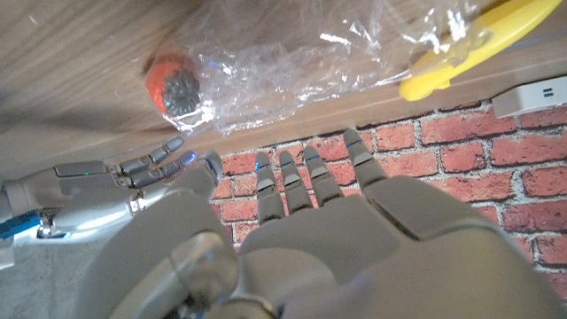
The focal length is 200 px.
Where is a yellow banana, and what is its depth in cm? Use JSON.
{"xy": [479, 40], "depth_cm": 16.8}
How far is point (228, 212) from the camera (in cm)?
66.0
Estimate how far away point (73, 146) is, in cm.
35.0
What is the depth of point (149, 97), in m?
0.223
